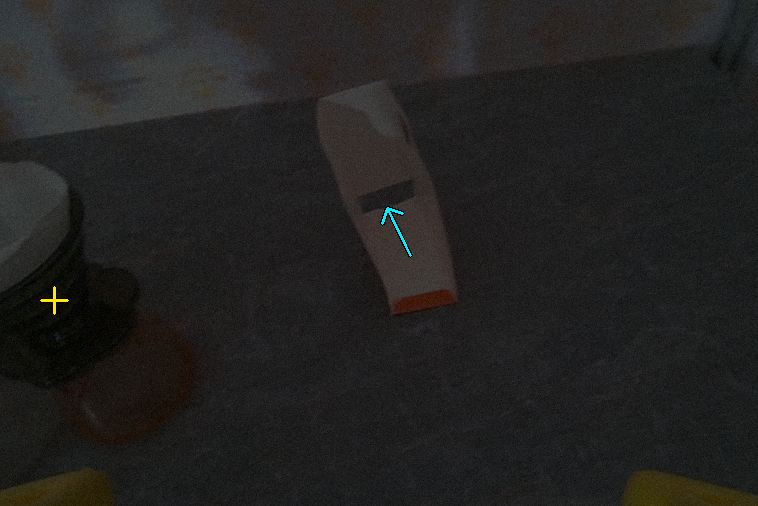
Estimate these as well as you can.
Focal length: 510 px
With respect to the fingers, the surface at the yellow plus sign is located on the left.
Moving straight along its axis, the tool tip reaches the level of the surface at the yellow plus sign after 19 centimeters.
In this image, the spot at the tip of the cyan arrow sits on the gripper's right.
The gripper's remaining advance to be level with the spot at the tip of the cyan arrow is 40 centimeters.
